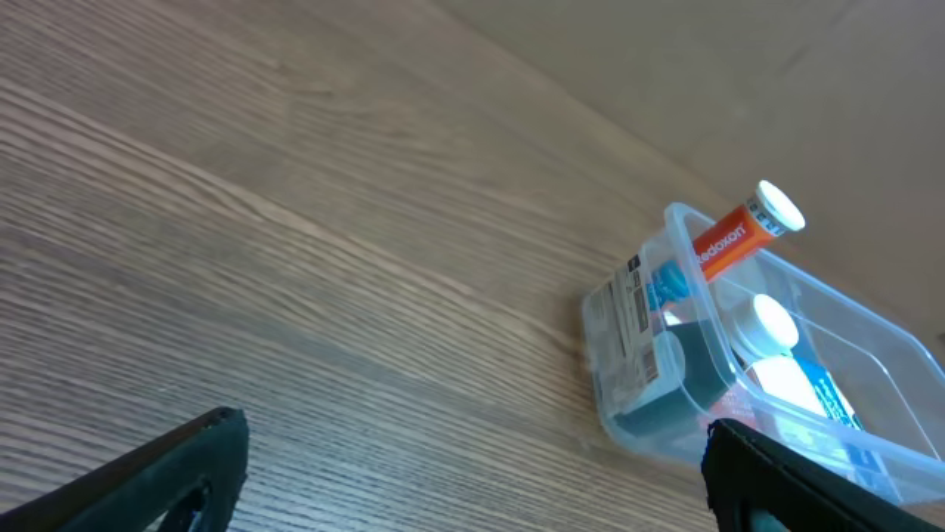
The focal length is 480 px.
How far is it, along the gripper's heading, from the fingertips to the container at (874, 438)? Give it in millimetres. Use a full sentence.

In the pointing direction, the distance still to close between the jaws and the container at (874, 438) is 116 millimetres.

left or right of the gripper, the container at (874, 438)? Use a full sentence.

The lateral correction needed for the container at (874, 438) is to the right.

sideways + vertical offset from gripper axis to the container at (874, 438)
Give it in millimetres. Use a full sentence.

The in-plane displacement from the gripper axis to the container at (874, 438) amounts to 213 millimetres right and 120 millimetres down.

